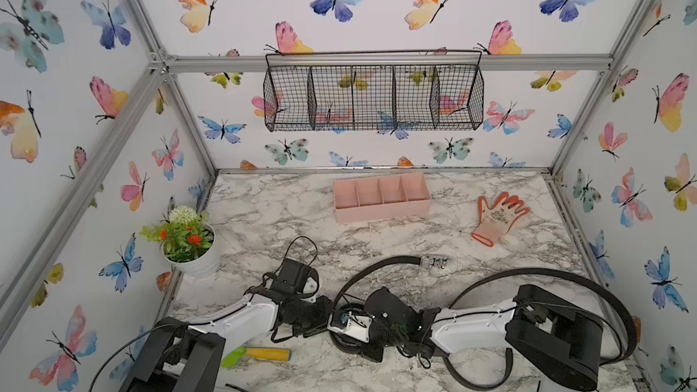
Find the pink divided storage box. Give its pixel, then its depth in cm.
(386, 196), 116.5 cm
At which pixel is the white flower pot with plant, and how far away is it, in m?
(186, 236), 0.871 m
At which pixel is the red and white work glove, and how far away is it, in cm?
(495, 220), 108.9 cm
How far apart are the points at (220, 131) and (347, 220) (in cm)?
49.7
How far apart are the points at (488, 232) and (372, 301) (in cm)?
50.8
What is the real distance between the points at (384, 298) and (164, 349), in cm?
37.6
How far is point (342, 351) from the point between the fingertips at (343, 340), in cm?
2.7
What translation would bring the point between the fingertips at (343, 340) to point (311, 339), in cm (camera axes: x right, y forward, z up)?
-7.8, 1.9, -0.6
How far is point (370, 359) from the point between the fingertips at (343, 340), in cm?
10.0
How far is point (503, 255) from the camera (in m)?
1.027
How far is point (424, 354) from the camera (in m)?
0.657
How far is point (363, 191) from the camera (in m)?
1.170
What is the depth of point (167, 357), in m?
0.485
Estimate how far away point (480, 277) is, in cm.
98.5
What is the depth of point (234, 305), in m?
0.587
